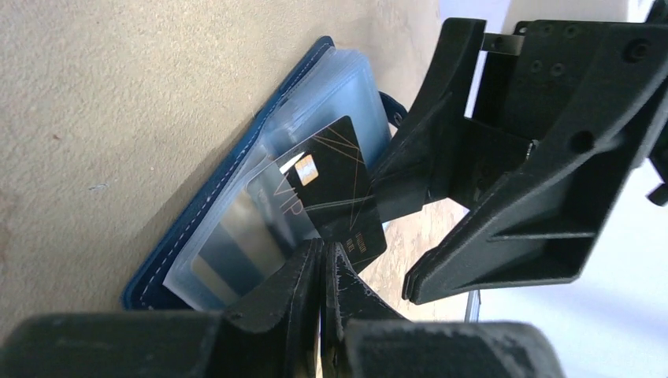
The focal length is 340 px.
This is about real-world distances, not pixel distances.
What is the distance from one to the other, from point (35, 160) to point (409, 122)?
144 millimetres

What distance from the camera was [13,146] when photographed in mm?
72

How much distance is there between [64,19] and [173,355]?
9.1cm

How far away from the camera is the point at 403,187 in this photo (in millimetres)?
179

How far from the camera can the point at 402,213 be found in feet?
0.616

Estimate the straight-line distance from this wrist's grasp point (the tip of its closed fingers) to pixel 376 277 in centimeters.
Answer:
11.4

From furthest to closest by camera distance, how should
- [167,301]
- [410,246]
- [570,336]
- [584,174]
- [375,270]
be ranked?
[570,336] → [410,246] → [375,270] → [584,174] → [167,301]

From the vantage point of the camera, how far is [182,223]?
10.7 centimetres

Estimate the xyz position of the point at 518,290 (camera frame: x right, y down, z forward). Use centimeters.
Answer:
(38.1, 21.2, 71.2)

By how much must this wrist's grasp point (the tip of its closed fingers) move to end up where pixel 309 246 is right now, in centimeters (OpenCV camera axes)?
(-0.3, -0.3, -2.0)

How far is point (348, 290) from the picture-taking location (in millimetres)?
88

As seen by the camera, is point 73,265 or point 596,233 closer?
point 73,265

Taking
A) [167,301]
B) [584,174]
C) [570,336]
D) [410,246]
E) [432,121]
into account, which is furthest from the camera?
[570,336]

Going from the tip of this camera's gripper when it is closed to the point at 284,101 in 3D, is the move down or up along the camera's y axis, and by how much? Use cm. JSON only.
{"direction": "up", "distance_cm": 6.4}

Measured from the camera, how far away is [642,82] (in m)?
0.111

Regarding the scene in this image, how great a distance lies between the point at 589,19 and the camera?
0.150 metres

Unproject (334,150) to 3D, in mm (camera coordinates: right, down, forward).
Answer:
(-2, -18, 148)

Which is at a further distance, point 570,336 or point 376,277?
point 570,336

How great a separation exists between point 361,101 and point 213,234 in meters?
0.099

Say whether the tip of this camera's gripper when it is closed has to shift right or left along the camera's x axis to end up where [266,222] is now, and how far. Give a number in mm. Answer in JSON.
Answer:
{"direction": "left", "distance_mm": 21}

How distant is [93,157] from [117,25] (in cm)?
3.7

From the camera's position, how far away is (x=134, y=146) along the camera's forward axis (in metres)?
0.095

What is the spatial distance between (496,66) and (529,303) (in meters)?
0.697

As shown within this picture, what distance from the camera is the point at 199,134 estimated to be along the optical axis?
0.114 meters

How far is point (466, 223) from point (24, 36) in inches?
5.49

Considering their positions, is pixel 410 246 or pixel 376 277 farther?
pixel 410 246

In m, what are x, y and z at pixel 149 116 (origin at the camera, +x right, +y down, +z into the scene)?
(-0.055, -0.022, 0.099)
